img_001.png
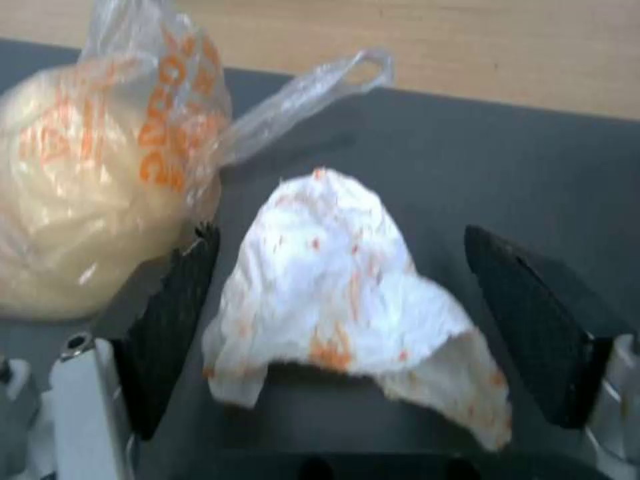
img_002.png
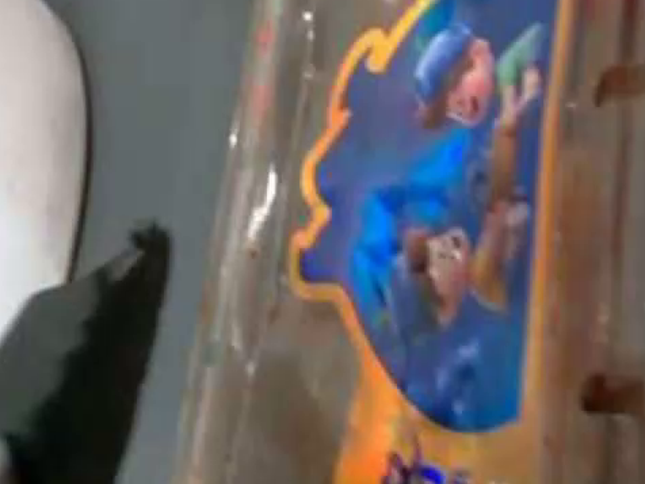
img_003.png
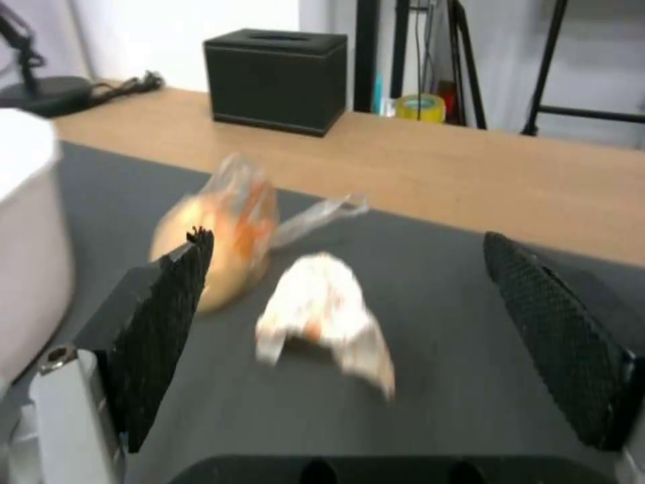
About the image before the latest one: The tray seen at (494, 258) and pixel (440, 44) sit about 34 millimetres from each other.
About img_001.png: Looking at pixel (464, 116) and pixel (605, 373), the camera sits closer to pixel (605, 373).
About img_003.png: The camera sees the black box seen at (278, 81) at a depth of 481 millimetres.
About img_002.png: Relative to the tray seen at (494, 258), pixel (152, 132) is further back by 131 millimetres.
